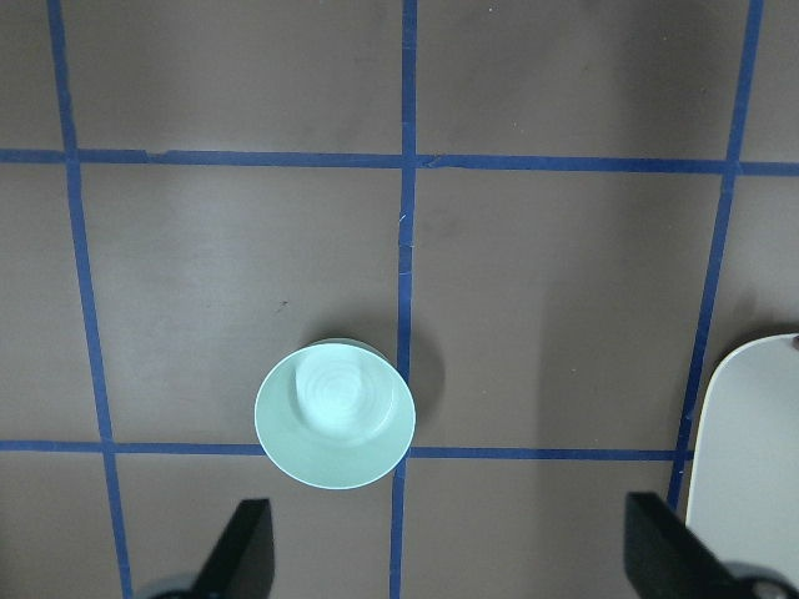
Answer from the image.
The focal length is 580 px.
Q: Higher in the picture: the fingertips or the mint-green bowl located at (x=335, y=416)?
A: the mint-green bowl located at (x=335, y=416)
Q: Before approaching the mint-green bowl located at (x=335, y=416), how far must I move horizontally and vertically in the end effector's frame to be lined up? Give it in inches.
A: left: 2.6; down: 2.8
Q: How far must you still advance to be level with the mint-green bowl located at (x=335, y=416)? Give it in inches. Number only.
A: 12.0
